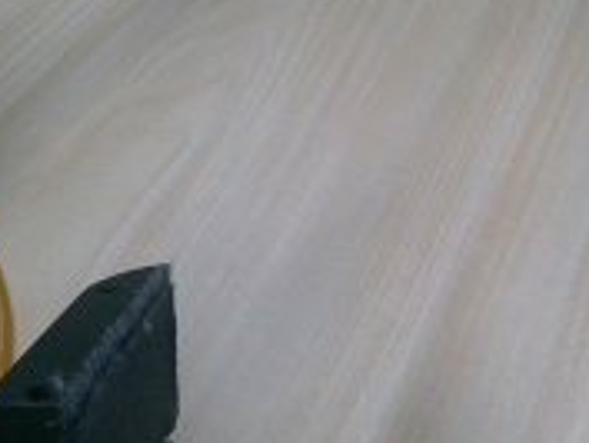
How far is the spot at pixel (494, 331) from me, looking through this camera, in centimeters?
18.8

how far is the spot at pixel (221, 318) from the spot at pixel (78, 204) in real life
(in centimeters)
5.9

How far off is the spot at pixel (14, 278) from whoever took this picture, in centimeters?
20.3

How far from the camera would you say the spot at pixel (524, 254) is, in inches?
8.0

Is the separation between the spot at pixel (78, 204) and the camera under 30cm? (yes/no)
Yes

